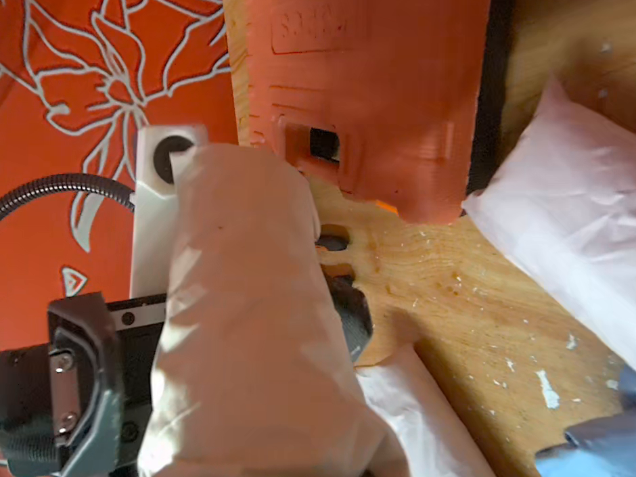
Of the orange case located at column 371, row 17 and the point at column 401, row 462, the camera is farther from the orange case located at column 371, row 17.
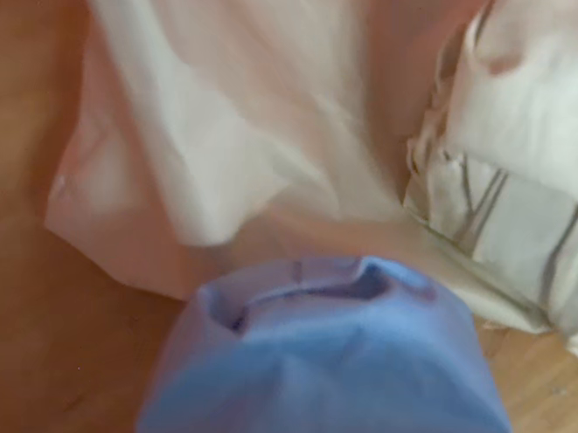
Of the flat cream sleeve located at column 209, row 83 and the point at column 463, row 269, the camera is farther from the point at column 463, row 269.
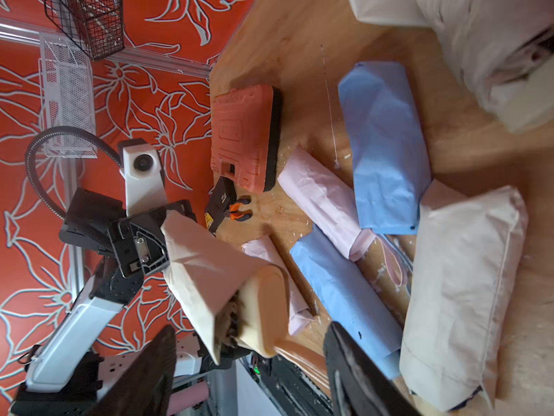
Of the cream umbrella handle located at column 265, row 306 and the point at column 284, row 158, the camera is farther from the point at column 284, row 158.
